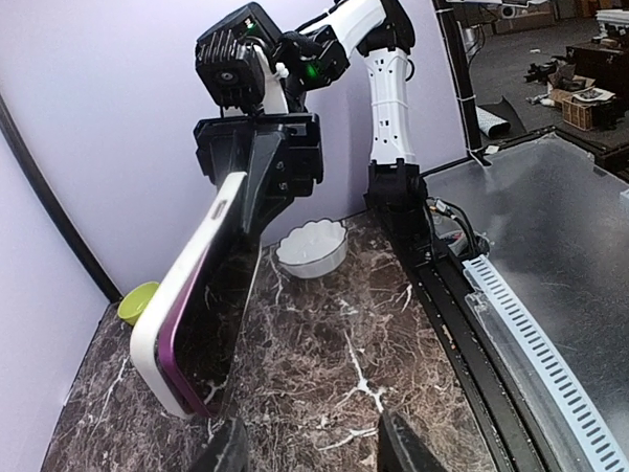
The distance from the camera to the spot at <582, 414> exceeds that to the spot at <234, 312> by 2.6 in.
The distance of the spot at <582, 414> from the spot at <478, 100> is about 143.6 in.
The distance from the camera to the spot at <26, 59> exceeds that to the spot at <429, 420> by 8.7 in.
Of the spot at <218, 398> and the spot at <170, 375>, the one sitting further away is the spot at <218, 398>.
